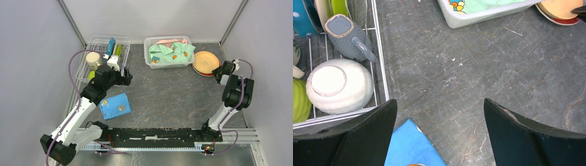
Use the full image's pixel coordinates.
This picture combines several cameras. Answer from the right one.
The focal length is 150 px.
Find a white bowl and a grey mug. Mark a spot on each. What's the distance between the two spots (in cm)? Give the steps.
White bowl: pixel (339, 86), depth: about 25.9 cm
Grey mug: pixel (348, 36), depth: about 26.3 cm
Offset across the image: about 9.0 cm
Depth offset = 26.3 - 25.9 = 0.4 cm
Distance = sqrt(offset across the image^2 + depth offset^2) = sqrt(9.0^2 + 0.4^2) = 9.0 cm
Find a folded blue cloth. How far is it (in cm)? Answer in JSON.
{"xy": [408, 145], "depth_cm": 32.9}
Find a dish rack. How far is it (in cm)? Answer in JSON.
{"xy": [381, 62], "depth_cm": 31.5}
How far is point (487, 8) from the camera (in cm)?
43.7
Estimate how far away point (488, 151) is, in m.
0.374
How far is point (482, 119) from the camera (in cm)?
39.0
